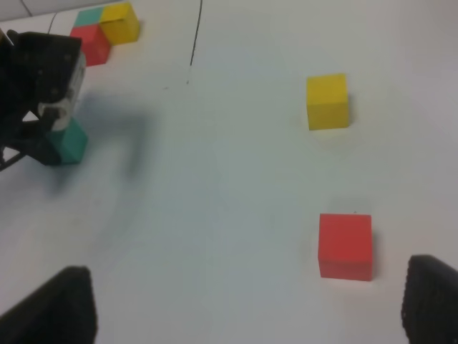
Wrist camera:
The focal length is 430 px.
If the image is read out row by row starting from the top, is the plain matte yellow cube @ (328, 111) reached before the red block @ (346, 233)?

Yes

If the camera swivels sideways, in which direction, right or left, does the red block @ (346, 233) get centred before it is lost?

Right

